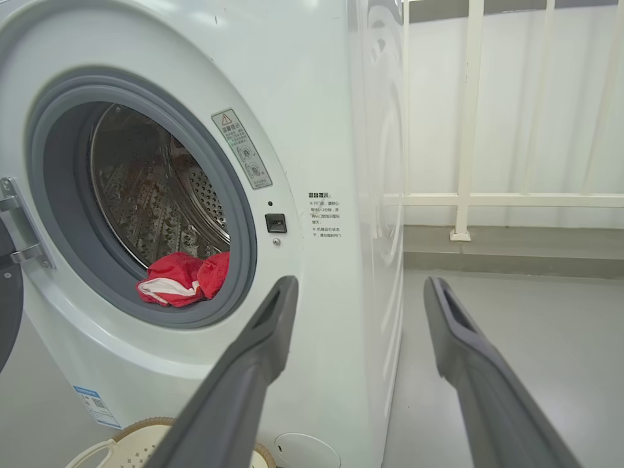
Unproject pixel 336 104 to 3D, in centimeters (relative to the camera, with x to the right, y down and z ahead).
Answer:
(2.0, -10.7, 26.2)

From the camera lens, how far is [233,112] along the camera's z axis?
0.314 metres

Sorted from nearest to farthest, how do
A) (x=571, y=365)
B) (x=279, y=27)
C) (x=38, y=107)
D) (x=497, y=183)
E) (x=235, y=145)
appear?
(x=279, y=27), (x=235, y=145), (x=38, y=107), (x=571, y=365), (x=497, y=183)

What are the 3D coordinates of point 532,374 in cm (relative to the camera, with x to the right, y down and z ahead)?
(47.8, 30.6, 63.0)

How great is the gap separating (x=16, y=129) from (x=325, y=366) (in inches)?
19.11

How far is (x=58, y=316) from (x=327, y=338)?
453mm

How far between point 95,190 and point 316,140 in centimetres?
42.6

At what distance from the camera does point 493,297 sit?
88.6cm

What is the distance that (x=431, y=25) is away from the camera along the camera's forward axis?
0.906 m

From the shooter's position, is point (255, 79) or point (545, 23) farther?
point (545, 23)

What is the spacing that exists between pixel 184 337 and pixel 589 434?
27.81 inches

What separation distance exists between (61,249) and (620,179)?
4.783ft

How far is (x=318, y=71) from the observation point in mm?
257

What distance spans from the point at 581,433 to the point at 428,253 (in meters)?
0.634

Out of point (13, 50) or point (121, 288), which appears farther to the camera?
point (121, 288)

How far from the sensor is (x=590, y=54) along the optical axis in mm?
812

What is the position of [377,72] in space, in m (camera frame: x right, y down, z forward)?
(0.069, -0.171, 0.329)

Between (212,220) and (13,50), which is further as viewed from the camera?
(212,220)

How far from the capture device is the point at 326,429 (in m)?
0.436

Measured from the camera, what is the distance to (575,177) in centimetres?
94.9

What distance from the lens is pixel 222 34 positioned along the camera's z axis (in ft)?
0.890

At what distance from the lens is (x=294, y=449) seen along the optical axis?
0.480 m

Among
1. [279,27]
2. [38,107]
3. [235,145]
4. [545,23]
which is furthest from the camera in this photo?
[545,23]
